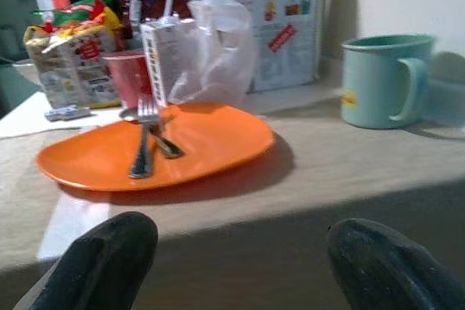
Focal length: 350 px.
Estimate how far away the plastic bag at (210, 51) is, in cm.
43.6
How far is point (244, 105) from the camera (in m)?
0.492
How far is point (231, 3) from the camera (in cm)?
41.4
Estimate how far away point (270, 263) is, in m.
0.262
